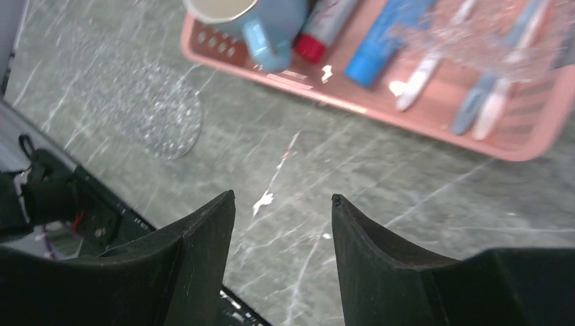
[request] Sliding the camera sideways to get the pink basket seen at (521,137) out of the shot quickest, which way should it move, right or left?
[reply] Left.
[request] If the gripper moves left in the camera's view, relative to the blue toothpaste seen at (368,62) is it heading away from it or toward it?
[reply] Away from it.
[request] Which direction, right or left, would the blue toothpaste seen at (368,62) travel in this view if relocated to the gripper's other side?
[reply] Left.
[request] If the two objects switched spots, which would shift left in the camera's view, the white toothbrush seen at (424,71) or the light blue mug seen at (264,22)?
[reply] The white toothbrush.
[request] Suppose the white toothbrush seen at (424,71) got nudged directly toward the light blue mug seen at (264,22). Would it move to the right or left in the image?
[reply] Left.
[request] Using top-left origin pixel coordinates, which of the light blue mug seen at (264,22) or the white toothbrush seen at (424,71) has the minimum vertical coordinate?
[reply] The light blue mug.
